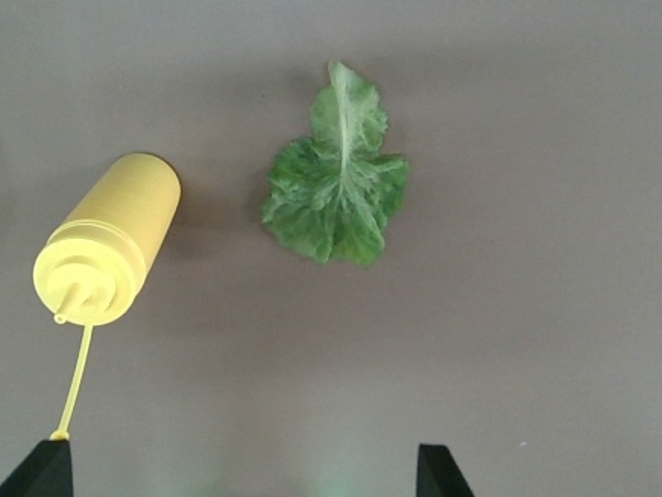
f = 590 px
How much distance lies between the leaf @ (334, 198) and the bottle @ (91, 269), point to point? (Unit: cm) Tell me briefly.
Estimated: 21.8 cm.
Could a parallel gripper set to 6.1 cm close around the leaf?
Nope
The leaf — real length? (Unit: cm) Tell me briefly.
Looks like 15.1 cm.
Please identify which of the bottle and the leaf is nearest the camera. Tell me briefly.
The bottle.
